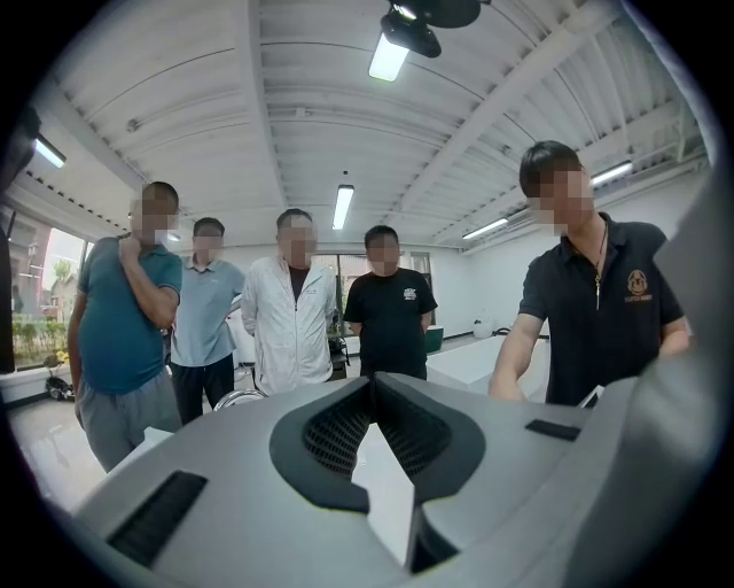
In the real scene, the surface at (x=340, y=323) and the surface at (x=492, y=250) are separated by 4.3 meters, point to point.
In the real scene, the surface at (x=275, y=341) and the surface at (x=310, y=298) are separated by 0.3 meters, point to point.
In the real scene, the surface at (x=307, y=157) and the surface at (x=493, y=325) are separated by 5.1 meters, point to point.
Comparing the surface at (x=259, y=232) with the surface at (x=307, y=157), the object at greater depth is the surface at (x=259, y=232).
